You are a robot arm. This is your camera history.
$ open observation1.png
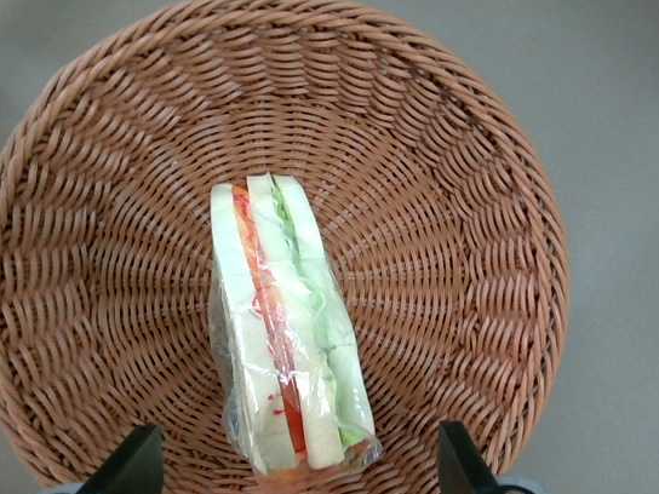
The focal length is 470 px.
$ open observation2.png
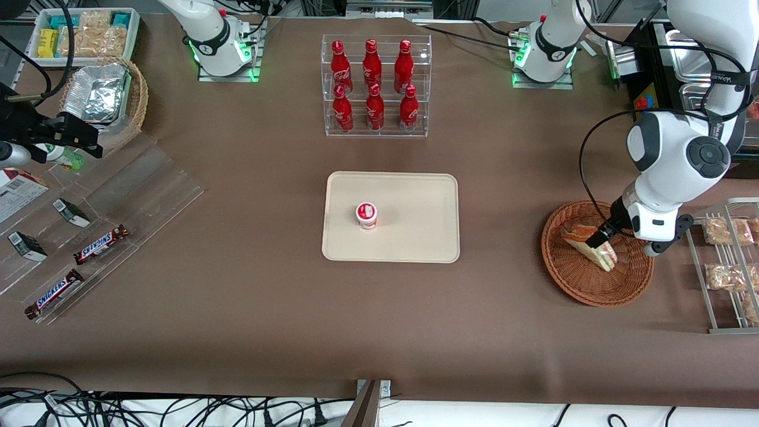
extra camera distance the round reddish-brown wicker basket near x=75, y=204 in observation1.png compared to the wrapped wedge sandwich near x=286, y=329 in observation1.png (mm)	65
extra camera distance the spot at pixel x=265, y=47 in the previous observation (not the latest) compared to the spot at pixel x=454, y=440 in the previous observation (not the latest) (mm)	115
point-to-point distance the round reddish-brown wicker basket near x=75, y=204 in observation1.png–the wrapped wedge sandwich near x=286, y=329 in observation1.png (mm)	148
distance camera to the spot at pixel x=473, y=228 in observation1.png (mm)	271
